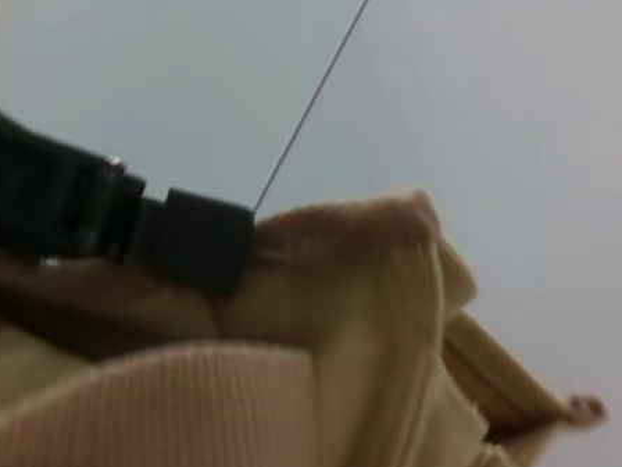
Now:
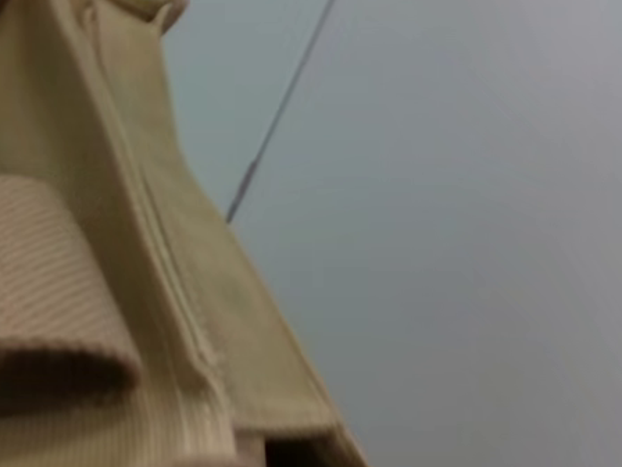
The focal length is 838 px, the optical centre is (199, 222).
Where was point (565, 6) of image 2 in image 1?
[461, 224]
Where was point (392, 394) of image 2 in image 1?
out of view
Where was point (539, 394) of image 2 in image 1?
out of view
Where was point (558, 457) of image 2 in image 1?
out of view
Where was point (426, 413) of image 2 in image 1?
out of view
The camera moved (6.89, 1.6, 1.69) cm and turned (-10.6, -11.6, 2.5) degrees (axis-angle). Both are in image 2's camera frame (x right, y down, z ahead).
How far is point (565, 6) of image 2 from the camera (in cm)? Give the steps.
Match in image 1: (461, 224)
Lens distortion: small
With the camera's turn undone = (461, 224) rotated by (10.6, 11.6, -2.5) degrees = (667, 43)
Shift in x = 667 - 565 = 102 px
Pixels from centre = 667 - 199 = 468 px
Depth = (focal length × move right - pixels from centre × move ahead) / shift = (838 × 6.89 - 468 × 1.69) / 102 = (5773.82 - 790.92) / 102 = 4982.9 / 102 = 48.9 cm
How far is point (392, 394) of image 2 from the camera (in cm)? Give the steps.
Match in image 1: out of view, so can't triangulate
Depth ≈ 48.8 cm
